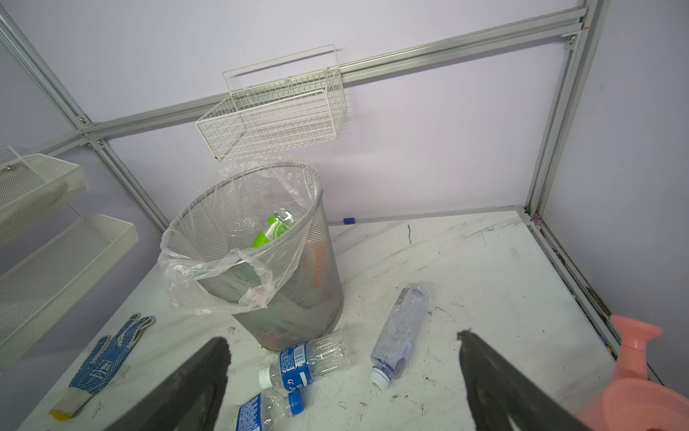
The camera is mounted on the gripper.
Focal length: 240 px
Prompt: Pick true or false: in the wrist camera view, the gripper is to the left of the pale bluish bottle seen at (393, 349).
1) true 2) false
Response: 1) true

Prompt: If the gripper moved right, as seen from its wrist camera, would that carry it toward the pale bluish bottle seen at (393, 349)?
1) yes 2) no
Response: 1) yes

